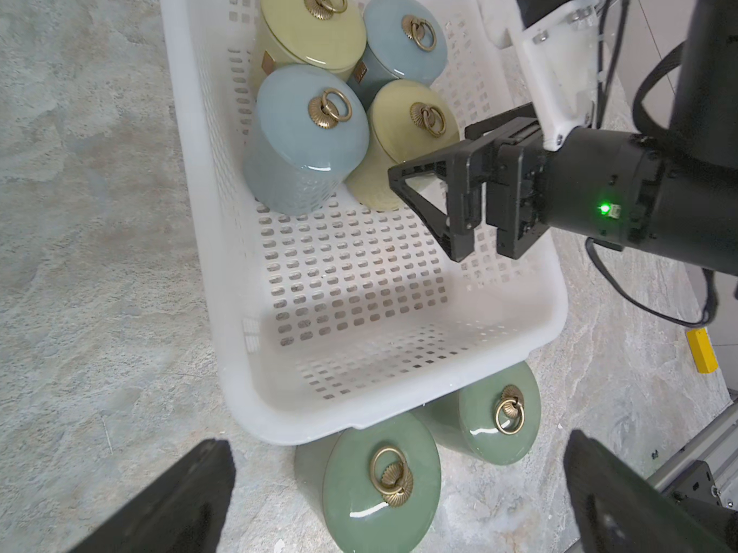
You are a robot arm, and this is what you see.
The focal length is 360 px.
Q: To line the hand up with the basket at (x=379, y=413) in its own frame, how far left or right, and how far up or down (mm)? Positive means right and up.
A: -13, -87
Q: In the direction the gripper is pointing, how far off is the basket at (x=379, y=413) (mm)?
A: 81
